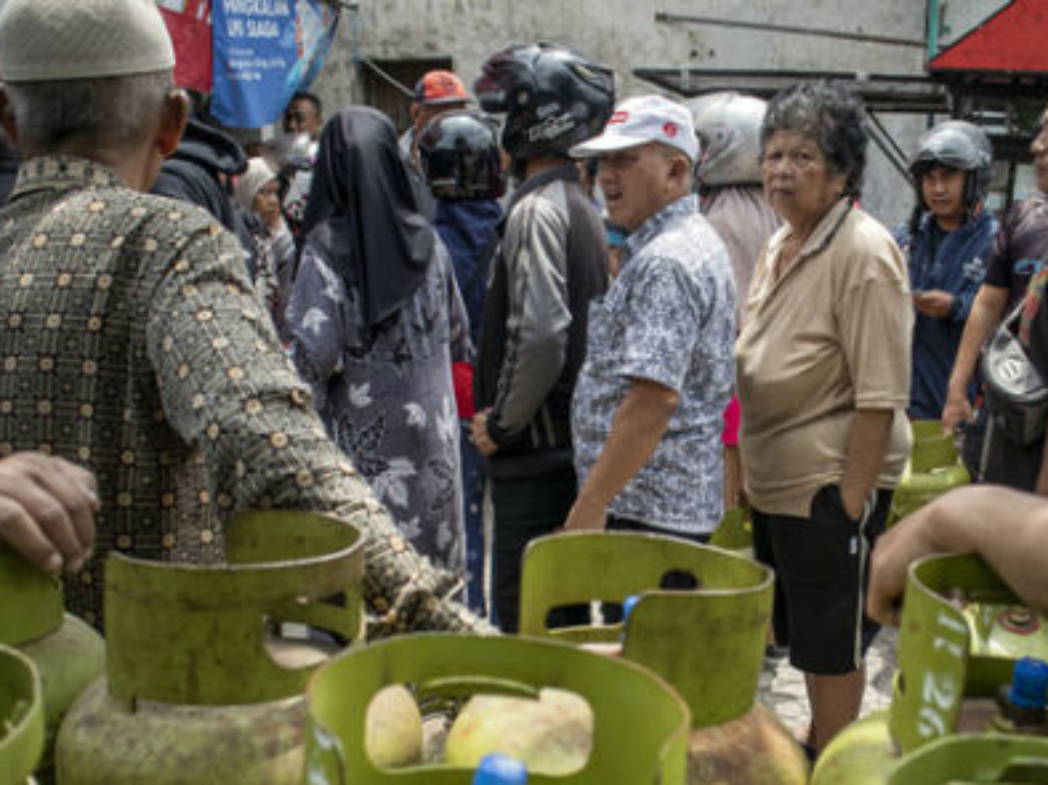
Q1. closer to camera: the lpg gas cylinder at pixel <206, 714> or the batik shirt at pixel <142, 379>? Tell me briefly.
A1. Should be the lpg gas cylinder.

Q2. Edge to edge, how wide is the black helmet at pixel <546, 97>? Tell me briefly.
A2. The black helmet at pixel <546, 97>: about 0.25 m.

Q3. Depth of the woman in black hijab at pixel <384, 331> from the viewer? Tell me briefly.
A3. 2.62 m.

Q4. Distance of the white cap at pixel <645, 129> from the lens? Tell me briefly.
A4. Roughly 2.29 m.

